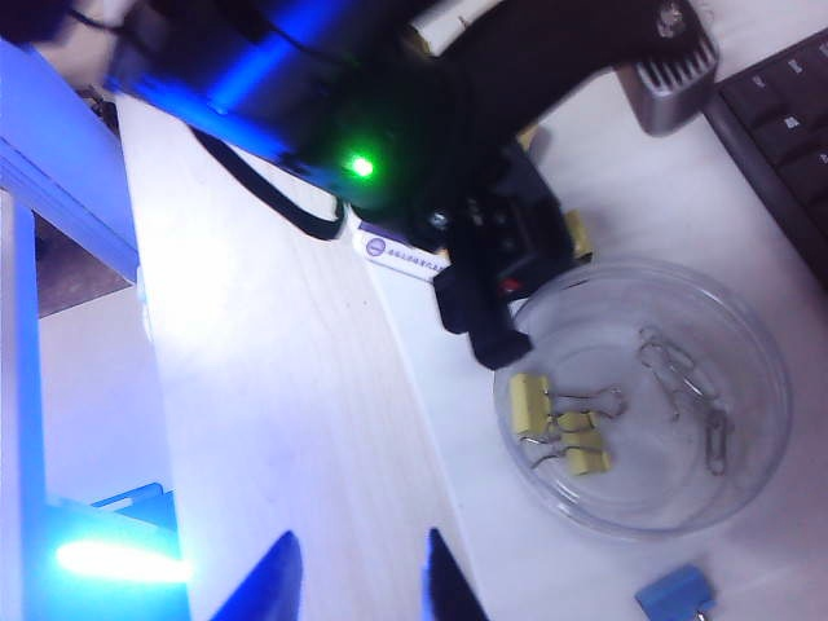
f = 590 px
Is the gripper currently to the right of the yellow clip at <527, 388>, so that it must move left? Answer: no
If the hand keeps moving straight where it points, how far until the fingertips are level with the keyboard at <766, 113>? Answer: Roughly 235 millimetres.
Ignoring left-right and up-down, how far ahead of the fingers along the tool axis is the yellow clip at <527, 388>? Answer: Estimated 144 millimetres.
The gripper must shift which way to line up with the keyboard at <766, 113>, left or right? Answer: The answer is right.
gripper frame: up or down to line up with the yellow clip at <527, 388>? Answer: Shift down.
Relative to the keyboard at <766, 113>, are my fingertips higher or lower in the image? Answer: The fingertips are lower in the image.
